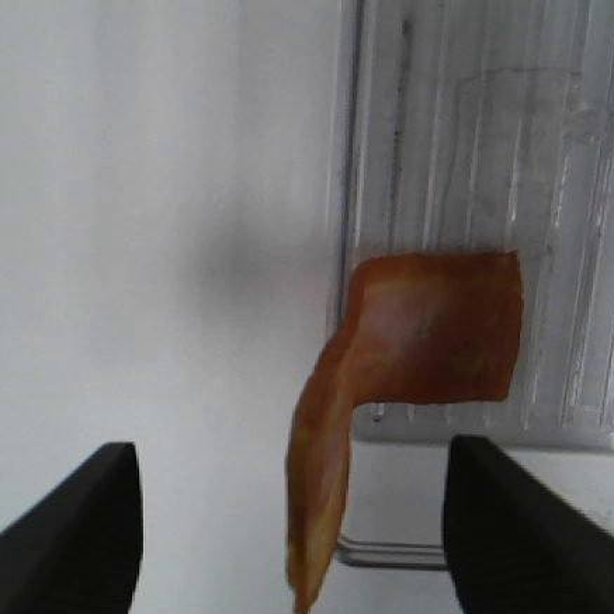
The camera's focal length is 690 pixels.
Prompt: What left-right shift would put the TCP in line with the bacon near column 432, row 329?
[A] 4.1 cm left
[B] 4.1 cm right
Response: B

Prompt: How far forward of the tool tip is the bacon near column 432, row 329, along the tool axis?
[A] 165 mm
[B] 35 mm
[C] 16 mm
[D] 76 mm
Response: D

